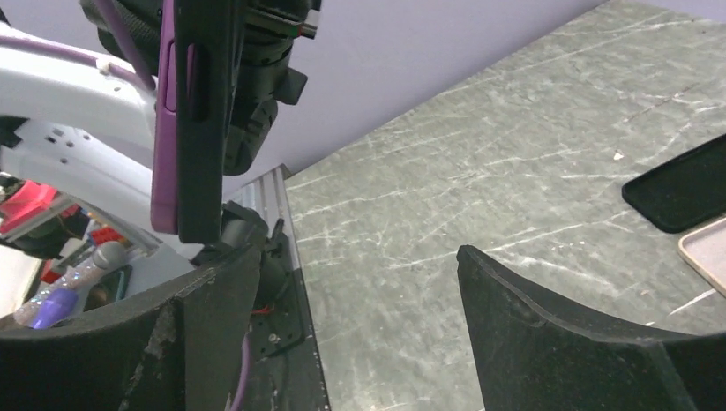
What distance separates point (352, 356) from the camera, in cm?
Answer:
43.2 cm.
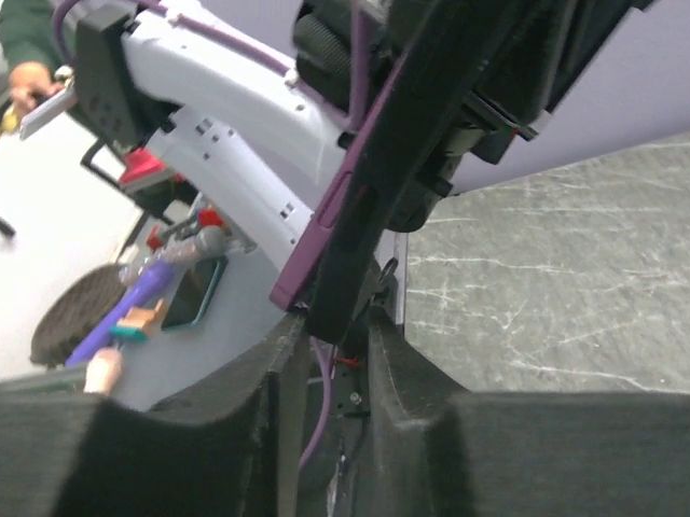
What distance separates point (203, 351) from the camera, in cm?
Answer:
69.7 cm.
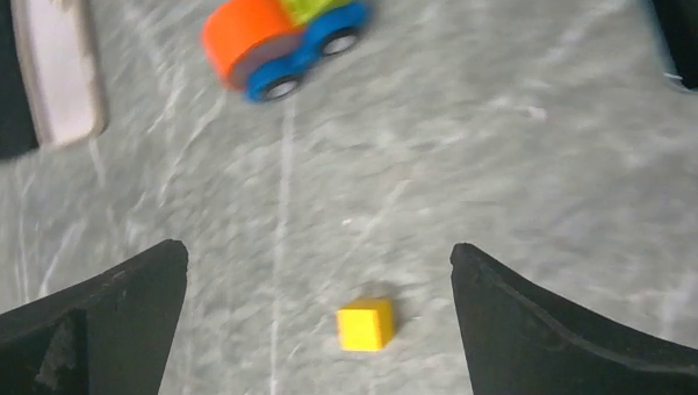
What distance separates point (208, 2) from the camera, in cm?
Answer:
35.6 cm.
